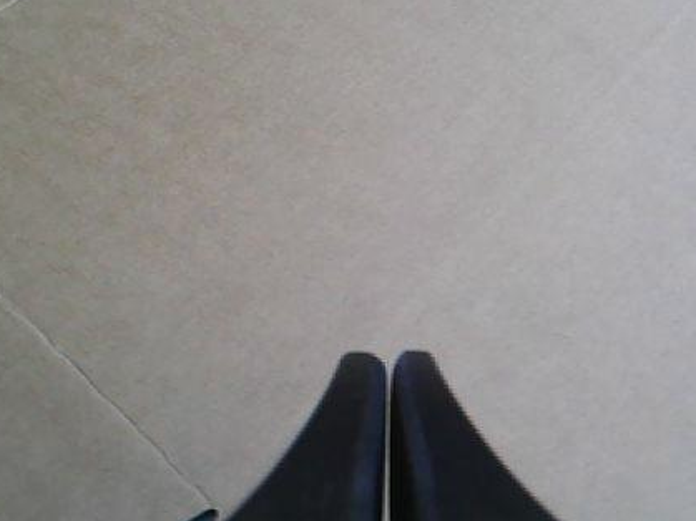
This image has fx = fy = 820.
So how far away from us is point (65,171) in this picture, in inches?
10.5 in
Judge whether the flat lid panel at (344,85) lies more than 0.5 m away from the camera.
no
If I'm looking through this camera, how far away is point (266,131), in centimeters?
27.8 cm
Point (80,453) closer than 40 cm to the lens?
yes
